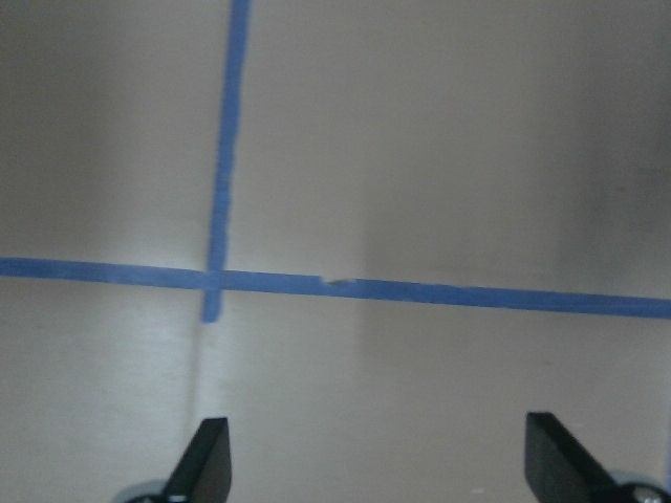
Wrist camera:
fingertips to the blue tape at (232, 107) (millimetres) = 170
